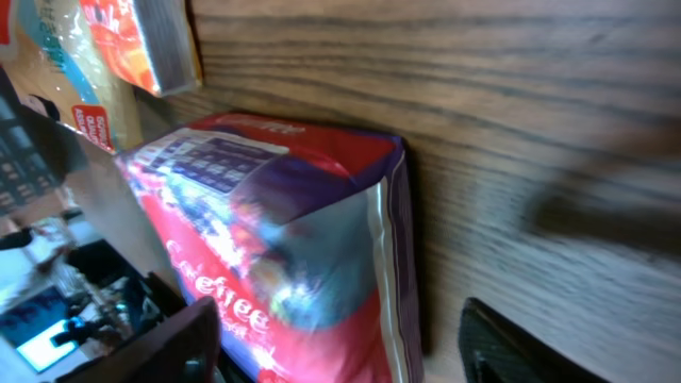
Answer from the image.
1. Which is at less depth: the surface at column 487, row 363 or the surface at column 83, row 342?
the surface at column 487, row 363
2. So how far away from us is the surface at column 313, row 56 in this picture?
0.123 meters
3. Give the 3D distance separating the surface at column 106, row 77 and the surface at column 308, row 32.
0.133 meters
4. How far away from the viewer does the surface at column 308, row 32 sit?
0.119 meters
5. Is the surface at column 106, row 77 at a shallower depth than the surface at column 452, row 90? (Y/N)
N
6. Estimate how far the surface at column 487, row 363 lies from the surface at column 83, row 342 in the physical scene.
2.773 meters
